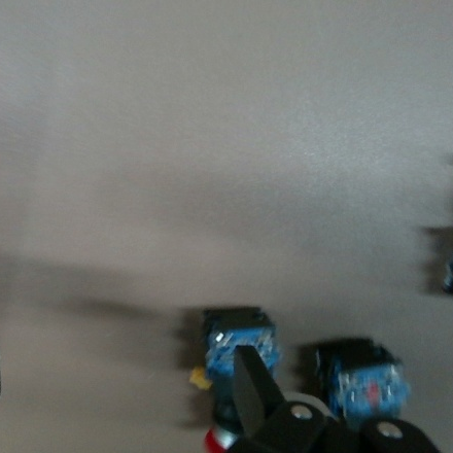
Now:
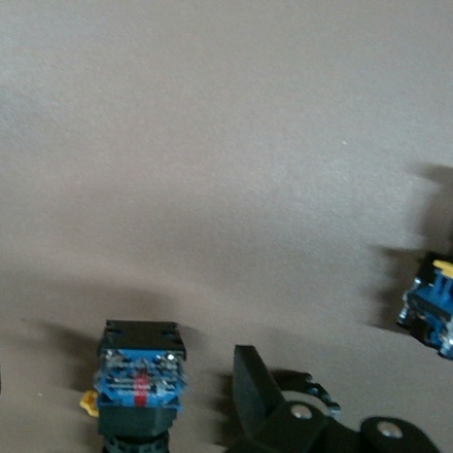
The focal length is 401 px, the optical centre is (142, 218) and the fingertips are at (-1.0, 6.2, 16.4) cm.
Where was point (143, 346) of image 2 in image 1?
[242, 327]
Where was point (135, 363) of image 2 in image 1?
[238, 342]
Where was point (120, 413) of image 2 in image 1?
[228, 384]
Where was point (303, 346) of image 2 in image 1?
[365, 315]
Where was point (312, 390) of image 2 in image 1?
[375, 353]
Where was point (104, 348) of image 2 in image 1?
[211, 332]
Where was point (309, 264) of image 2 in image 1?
[363, 248]
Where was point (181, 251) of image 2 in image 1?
[257, 248]
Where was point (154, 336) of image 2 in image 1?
[247, 319]
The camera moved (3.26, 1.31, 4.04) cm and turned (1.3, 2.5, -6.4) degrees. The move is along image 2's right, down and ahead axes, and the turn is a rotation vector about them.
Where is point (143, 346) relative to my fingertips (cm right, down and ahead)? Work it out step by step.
Match in image 1: (242, 327)
Lens distortion: small
With the camera's turn undone = (242, 327) rotated by (-1.3, -2.5, 6.4) degrees = (211, 345)
Parallax in x = 211 - 143 = 68 px
Pixels from centre = 211 - 142 = 69 px
Depth = (focal length * move right - pixels from centre * move ahead) / parallax = (401 * 3.26 - 69 * 4.04) / 68 = (1307.26 - 278.76) / 68 = 1028.5 / 68 = 15.1 cm
Right of the camera = (x - centre x) * depth / focal length = (143 - 142) * 15.1 / 401 = 0.0 cm
Down from the camera = (y - centre y) * depth / focal length = (346 - 218) * 15.1 / 401 = 4.8 cm
Offset = (right, down, depth) - fingertips = (0.0, 4.8, 15.1) - (-1.0, 6.2, 16.4) = (1.0, -1.4, -1.3) cm
Is that point where the fingertips would close? maybe
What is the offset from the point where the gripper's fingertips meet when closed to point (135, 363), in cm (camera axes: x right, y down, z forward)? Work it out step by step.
Match in image 1: (238, 342)
Lens distortion: small
With the camera's turn undone = (238, 342) rotated by (-1.3, -2.5, 6.4) degrees = (206, 360)
Parallax in x = 206 - 135 = 71 px
Pixels from centre = 206 - 142 = 64 px
Depth = (focal length * move right - pixels from centre * move ahead) / parallax = (401 * 3.26 - 64 * 4.04) / 71 = (1307.26 - 258.56) / 71 = 1048.7 / 71 = 14.8 cm
Right of the camera = (x - centre x) * depth / focal length = (135 - 142) * 14.8 / 401 = -0.3 cm
Down from the camera = (y - centre y) * depth / focal length = (363 - 218) * 14.8 / 401 = 5.4 cm
Offset = (right, down, depth) - fingertips = (-0.3, 5.4, 14.8) - (-1.0, 6.2, 16.4) = (0.7, -0.8, -1.6) cm
Is that point where the fingertips would close? yes
